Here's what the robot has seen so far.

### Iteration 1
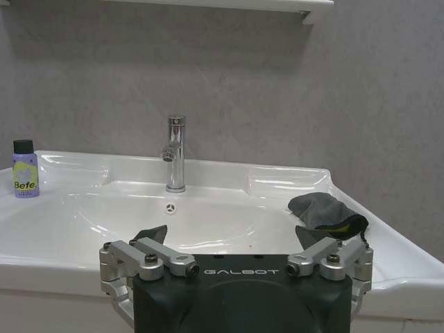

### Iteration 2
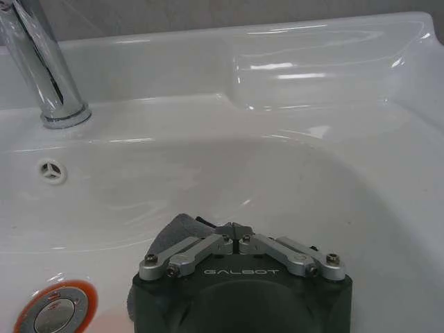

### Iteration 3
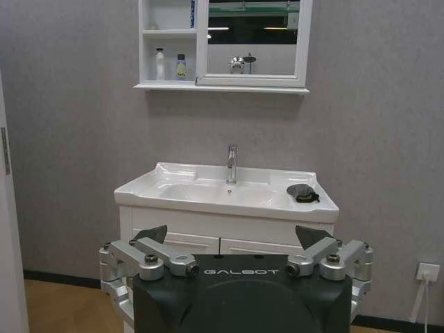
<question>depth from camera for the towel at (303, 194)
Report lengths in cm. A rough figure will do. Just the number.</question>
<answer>107</answer>
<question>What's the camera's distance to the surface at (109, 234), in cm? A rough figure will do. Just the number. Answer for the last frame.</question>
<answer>157</answer>
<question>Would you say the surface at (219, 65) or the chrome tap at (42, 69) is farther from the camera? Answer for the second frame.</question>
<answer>surface at (219, 65)</answer>
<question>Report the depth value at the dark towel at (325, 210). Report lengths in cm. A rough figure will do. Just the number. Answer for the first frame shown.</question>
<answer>50</answer>
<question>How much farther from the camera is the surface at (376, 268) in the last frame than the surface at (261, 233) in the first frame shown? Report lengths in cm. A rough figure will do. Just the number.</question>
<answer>63</answer>
